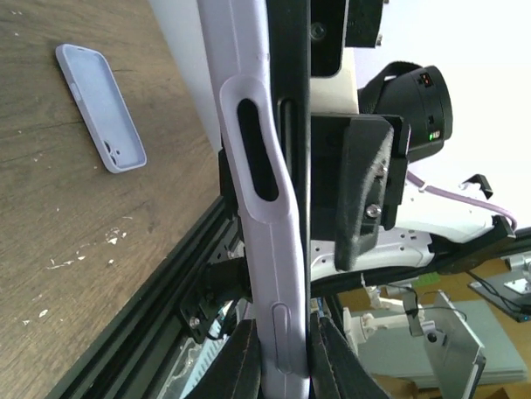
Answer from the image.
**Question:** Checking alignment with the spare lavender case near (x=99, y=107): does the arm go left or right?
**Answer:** left

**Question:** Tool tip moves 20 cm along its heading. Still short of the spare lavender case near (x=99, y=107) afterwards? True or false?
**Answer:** true

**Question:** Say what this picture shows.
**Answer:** It shows a close view of a pale lavender phone case held upright in front of the camera, with another lying on a brown wood-look table and robot equipment to the right.

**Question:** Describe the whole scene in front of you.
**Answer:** A pale lavender phone case is held edge-on close to the camera, between dark gripper parts. A similar case lies on a worn brown tabletop to the left. On the right are white and black robotic parts with cables, with a pale wall or surface behind them.

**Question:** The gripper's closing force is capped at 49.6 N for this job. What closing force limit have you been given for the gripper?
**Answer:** 49.6 N

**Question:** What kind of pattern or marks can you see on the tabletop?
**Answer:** It has a wood-grain look with some pale, whitish scuffs.

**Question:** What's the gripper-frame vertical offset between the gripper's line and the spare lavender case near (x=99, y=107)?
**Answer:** up by 1.4 cm

